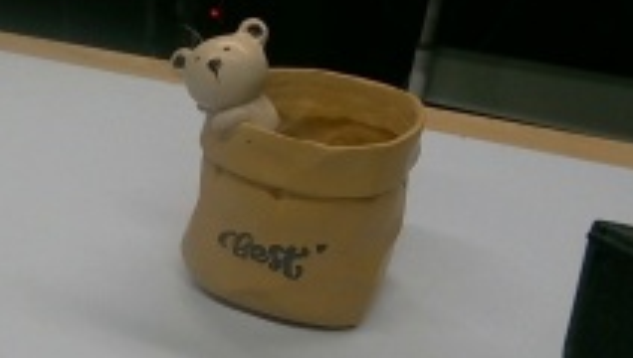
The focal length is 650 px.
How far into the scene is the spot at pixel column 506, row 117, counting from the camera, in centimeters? 174.7
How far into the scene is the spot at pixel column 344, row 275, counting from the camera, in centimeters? 23.1
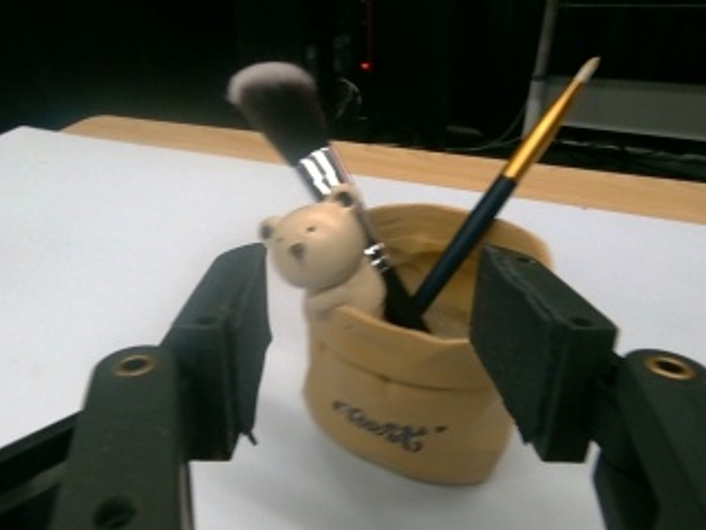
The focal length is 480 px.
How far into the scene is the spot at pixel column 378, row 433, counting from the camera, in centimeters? 15.8
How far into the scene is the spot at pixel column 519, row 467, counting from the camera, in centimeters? 17.8
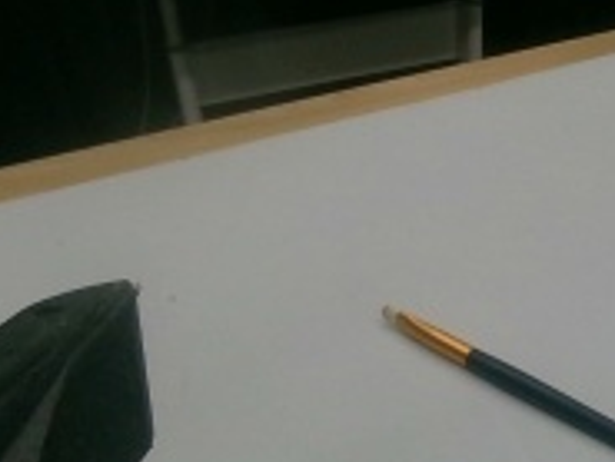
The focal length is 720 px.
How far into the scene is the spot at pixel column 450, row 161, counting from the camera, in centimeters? 39.4
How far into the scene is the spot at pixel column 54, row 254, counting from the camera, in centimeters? 35.3
